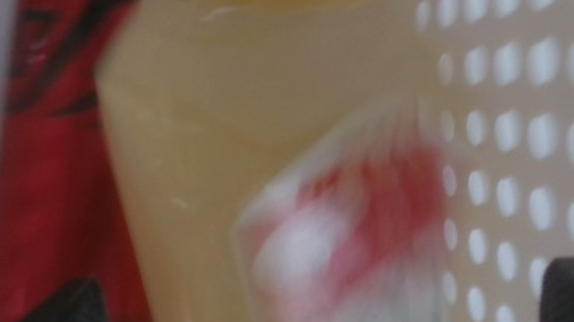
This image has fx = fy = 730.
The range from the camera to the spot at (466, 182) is 20.0 centimetres.
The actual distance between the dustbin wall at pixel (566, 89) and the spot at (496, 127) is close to 3.0 centimetres.
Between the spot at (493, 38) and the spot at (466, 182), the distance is 4.1 centimetres.
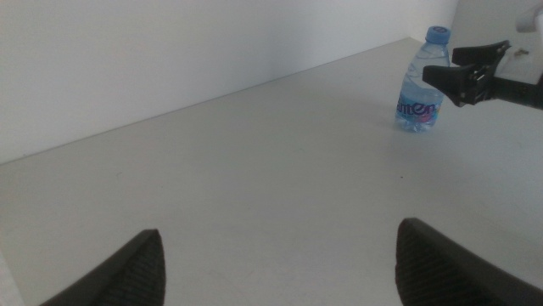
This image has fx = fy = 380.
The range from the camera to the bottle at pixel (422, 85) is 57.7 centimetres.
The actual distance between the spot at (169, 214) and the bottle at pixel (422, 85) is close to 41.0 centimetres.
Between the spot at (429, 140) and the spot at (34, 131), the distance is 61.6 centimetres.
